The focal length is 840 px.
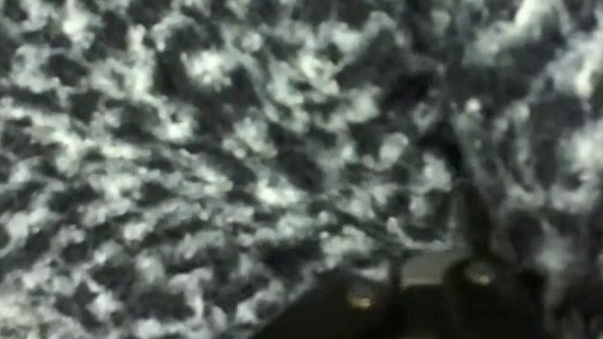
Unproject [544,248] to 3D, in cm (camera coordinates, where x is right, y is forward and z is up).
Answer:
(3.8, 12.7, -1.2)

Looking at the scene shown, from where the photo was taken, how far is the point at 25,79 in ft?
0.617

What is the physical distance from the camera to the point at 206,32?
0.163 meters

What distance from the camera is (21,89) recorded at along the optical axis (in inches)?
7.46

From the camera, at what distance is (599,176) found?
121 mm

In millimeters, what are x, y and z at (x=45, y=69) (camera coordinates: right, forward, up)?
(-54, 184, 22)

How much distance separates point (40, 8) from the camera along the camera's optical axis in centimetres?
17.8

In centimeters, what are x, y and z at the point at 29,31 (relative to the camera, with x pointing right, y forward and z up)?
(-5.7, 18.2, 2.9)

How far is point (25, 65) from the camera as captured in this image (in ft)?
0.611

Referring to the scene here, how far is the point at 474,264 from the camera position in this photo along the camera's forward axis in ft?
0.420

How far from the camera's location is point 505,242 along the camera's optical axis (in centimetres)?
13.4

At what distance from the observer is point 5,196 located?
20.2cm
